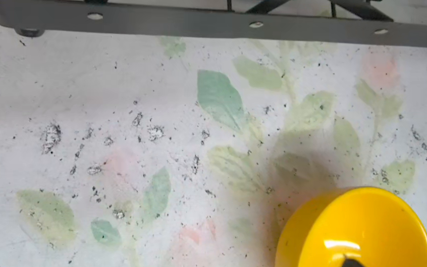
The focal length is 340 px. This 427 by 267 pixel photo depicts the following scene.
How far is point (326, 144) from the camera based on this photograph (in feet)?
0.98

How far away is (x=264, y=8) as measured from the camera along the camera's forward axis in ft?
0.64

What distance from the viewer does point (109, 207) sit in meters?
0.23

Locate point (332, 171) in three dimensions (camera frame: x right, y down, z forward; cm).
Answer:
(9.6, 2.8, 30.1)

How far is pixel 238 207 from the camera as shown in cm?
26.6

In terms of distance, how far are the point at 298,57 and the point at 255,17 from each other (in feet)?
0.34

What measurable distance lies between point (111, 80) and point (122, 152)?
0.05 m

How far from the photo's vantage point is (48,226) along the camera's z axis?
213 millimetres

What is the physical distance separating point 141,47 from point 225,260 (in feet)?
0.51

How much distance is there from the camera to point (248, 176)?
0.27m

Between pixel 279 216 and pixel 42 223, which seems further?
pixel 279 216

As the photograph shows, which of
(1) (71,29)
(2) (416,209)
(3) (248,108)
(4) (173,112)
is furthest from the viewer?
(2) (416,209)

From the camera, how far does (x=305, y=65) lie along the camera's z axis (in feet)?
0.95

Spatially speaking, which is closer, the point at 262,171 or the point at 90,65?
the point at 90,65

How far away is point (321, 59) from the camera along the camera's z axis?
0.972ft

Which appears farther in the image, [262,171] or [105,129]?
[262,171]

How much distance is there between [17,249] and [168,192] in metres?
0.10

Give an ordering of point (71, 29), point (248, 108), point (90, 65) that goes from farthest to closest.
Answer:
point (248, 108) > point (90, 65) > point (71, 29)

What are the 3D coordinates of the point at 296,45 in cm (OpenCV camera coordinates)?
(6.7, -6.9, 28.6)

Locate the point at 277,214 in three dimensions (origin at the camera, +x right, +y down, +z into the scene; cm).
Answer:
(4.7, 5.6, 27.9)

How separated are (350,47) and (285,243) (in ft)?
0.56

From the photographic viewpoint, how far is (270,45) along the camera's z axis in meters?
0.28

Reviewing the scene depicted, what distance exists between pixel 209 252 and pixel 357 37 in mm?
180
